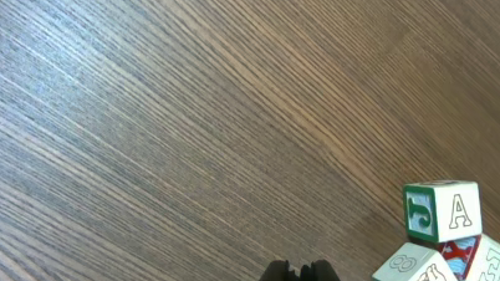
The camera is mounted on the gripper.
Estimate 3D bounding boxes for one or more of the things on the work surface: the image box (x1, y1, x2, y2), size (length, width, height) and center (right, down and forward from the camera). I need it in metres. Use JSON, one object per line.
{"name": "white alphabet block", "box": [403, 180, 483, 242], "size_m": [0.031, 0.031, 0.031], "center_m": [0.106, 0.039, 0.219]}

